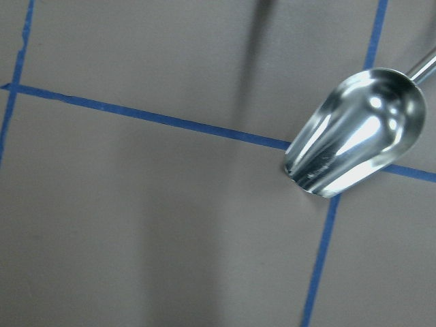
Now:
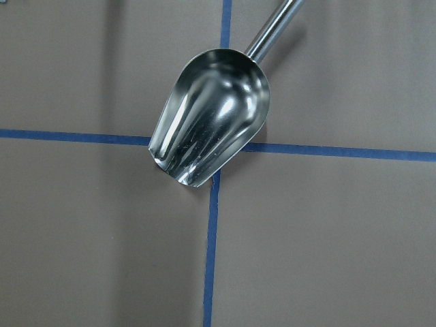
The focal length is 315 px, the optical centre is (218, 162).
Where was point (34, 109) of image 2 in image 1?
[167, 93]
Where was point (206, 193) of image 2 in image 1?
[326, 202]
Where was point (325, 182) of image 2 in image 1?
out of view
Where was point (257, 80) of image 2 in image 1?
[410, 104]
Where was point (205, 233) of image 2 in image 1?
[318, 241]
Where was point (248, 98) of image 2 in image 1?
[394, 121]
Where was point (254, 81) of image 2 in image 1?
[405, 105]
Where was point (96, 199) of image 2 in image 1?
[216, 192]
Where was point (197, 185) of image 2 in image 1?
[323, 195]
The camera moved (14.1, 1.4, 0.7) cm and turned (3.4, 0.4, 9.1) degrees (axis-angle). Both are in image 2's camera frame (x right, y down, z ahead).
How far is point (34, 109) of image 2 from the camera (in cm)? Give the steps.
Same point in image 1: (167, 93)
Lens distortion: small
Corrected for the turn = (167, 93) rotated by (-3.4, -0.4, -9.1) degrees = (157, 121)
Parallax in x = 157 - 34 = 123 px
Pixels from centre = 157 - 218 = -61 px
Depth = (focal length * move right - pixels from centre * move ahead) / parallax = (315 * 14.1 - (-61) * 0.7) / 123 = (4441.5 - (-42.7)) / 123 = 4484.2 / 123 = 36.5 cm
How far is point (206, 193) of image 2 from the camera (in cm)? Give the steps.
Same point in image 1: (326, 202)
Lens distortion: small
Corrected for the turn = (326, 202) rotated by (-3.4, -0.4, -9.1) degrees = (331, 203)
Parallax in x = 331 - 206 = 125 px
Pixels from centre = 331 - 218 = 113 px
Depth = (focal length * move right - pixels from centre * move ahead) / parallax = (315 * 14.1 - 113 * 0.7) / 125 = (4441.5 - 79.1) / 125 = 4362.4 / 125 = 34.9 cm
